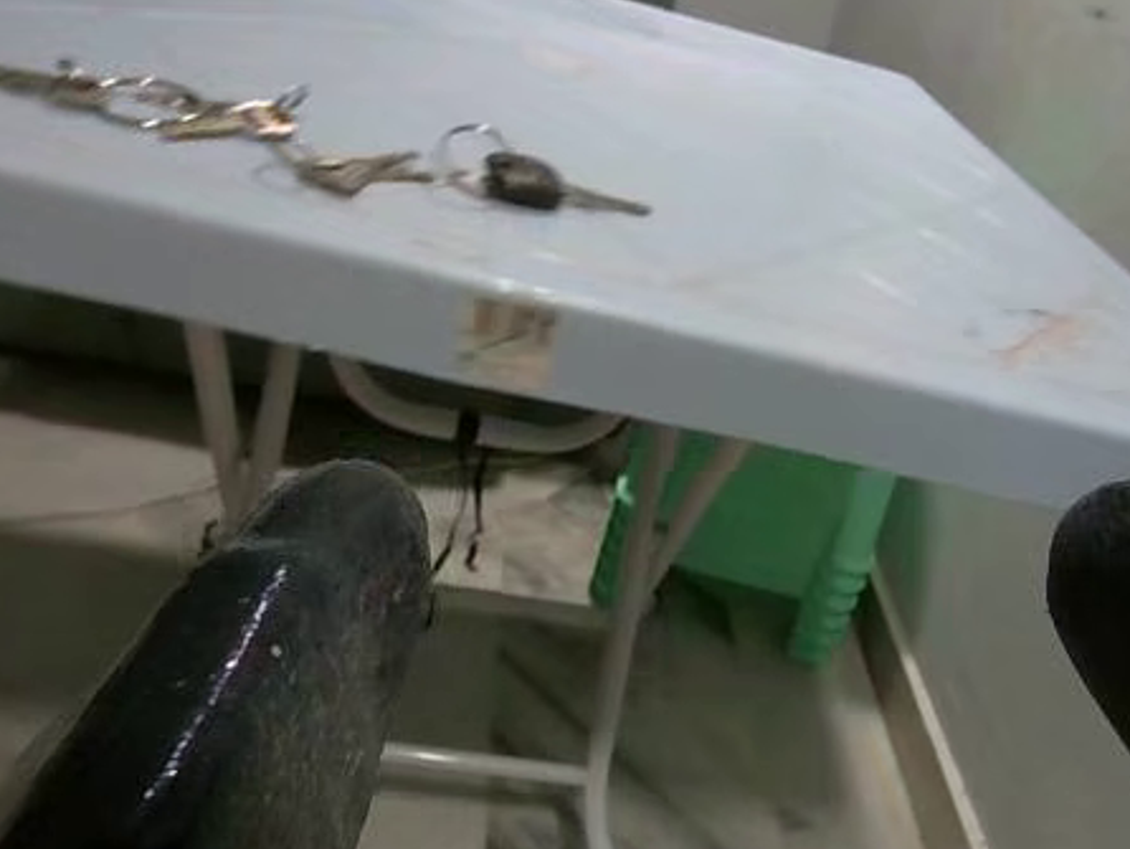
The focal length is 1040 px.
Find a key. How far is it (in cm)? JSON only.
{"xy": [515, 178], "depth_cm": 42.9}
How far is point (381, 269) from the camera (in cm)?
34.9
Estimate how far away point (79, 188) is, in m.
0.335
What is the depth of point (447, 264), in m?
0.358
